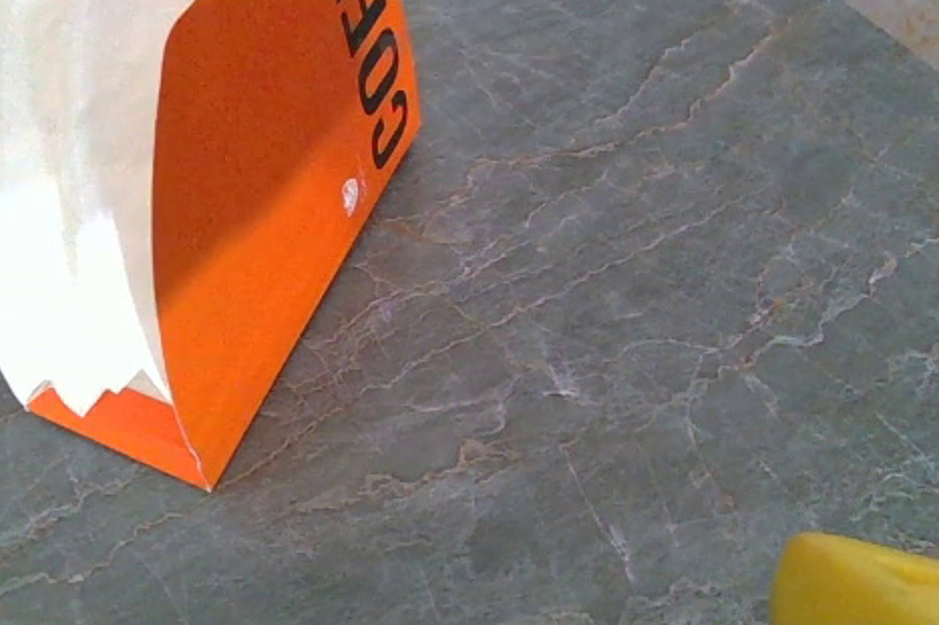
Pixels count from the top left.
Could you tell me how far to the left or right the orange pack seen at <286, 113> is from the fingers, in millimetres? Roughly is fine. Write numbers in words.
left twenty millimetres
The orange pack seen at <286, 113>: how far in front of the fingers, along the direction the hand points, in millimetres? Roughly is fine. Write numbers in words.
one hundred millimetres
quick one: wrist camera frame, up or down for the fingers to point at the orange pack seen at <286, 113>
up
